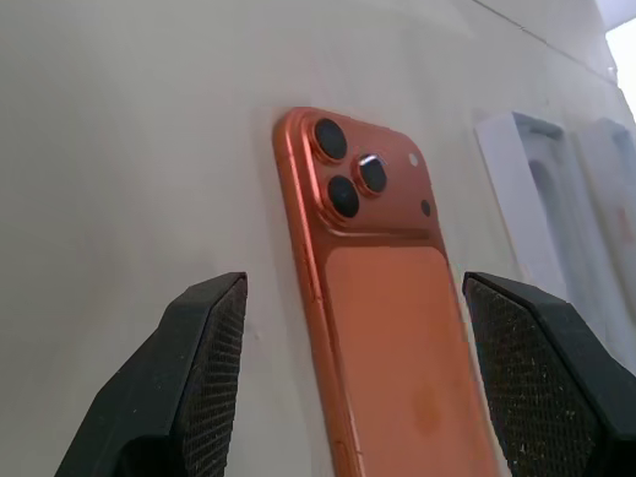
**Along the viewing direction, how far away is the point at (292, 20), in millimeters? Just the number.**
180

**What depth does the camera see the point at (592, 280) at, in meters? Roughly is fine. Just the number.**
0.33

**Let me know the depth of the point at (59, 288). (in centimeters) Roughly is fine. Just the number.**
10

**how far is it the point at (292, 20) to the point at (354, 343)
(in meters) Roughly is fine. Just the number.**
0.12

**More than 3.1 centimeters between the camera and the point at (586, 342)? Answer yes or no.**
Yes

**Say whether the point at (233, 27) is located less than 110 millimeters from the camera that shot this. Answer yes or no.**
No

